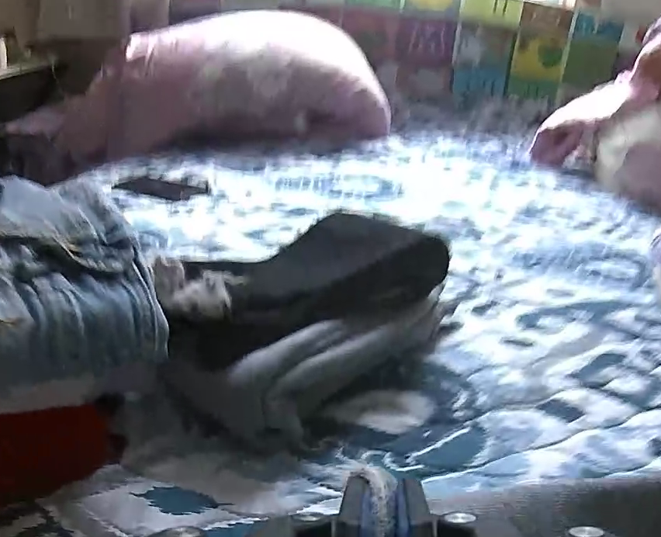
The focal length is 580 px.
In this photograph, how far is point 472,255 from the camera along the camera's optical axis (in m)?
0.650

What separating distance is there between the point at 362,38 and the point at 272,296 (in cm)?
141.5

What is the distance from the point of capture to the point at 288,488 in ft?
0.998

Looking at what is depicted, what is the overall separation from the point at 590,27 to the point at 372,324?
5.131 feet

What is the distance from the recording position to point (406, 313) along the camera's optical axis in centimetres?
42.2

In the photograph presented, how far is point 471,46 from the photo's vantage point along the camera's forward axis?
1603 millimetres

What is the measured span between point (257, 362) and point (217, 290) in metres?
0.054

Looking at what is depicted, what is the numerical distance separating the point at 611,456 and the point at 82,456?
0.336 meters

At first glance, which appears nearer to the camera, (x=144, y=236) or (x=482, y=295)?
(x=482, y=295)

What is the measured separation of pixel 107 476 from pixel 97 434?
0.027 meters

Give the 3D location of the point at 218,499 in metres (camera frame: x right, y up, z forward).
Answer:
(-0.063, -0.123, 0.293)

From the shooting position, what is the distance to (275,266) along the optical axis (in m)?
0.441

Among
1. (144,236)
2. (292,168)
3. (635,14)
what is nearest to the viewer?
(144,236)

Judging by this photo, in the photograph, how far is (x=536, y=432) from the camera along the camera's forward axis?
1.173ft

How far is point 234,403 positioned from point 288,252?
169 millimetres

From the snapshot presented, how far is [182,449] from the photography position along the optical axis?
0.331m

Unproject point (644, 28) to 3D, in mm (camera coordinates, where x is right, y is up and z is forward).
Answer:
(941, 790, 1500)

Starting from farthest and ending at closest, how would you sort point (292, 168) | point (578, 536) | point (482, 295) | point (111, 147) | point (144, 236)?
1. point (111, 147)
2. point (292, 168)
3. point (144, 236)
4. point (482, 295)
5. point (578, 536)

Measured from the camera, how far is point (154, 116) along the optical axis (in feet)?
3.679

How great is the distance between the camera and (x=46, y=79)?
1538 mm

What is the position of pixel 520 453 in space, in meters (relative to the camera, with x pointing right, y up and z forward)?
(0.120, -0.116, 0.338)

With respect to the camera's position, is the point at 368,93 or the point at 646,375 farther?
the point at 368,93

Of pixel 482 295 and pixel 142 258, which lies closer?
pixel 142 258
